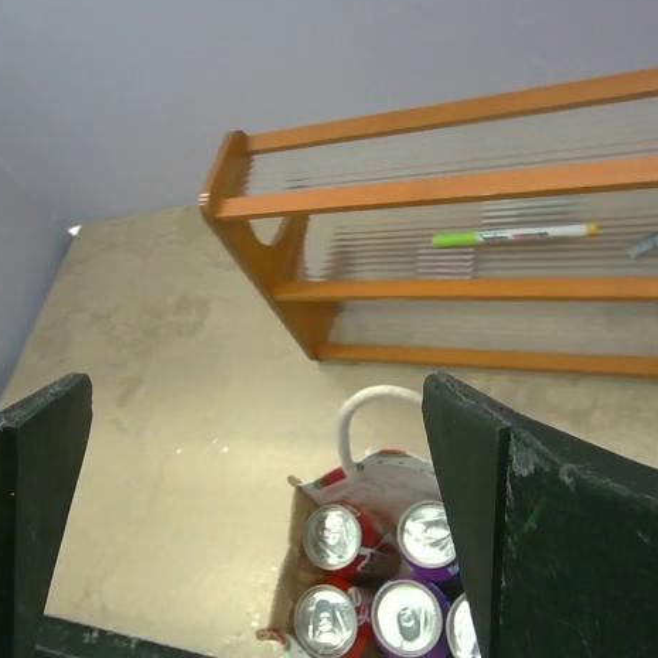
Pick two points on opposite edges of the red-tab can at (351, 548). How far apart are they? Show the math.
True size ≈ 5.9 cm
Endpoints: (350, 578), (353, 506)
Apparent size = √((353 - 350)² + (578 - 506)²) = 72 px
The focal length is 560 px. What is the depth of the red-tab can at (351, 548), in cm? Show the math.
Distance = focal length × true size / apparent size = 560 × 5.9 / 72 = 45.9 cm
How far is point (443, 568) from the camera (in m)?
0.437
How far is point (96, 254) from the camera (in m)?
1.082
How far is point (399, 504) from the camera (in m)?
0.511
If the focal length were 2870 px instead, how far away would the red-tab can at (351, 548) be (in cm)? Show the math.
Distance = focal length × true size / apparent size = 2870 × 5.9 / 72 = 235.2 cm
